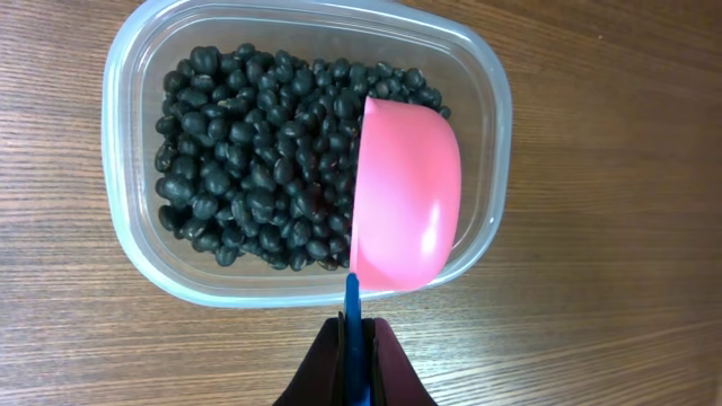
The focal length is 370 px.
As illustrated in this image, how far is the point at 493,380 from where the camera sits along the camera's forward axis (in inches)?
11.38

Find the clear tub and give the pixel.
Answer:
[137,68]

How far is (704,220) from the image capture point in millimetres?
352

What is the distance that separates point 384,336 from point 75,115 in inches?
7.13

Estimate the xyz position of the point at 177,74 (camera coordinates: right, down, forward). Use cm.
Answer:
(-7.0, -5.0, 14.2)

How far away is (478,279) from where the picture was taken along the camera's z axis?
0.269 m

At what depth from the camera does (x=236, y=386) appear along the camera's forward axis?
0.219 meters

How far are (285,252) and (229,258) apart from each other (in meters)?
0.023

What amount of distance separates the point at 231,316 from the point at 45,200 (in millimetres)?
108

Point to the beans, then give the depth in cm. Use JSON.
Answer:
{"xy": [243, 159], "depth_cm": 14.5}

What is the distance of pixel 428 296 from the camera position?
0.256m

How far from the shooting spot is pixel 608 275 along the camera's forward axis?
0.317 m

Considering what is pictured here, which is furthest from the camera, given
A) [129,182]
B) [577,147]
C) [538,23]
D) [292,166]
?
[577,147]

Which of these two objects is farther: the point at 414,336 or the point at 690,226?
the point at 690,226

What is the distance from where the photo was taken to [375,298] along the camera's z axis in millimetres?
240

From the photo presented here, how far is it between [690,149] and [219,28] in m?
0.403

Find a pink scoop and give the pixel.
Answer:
(406, 196)

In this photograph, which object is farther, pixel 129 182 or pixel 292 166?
pixel 292 166

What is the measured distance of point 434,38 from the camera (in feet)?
0.503

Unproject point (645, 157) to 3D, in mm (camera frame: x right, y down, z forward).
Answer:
(248, -39, 311)
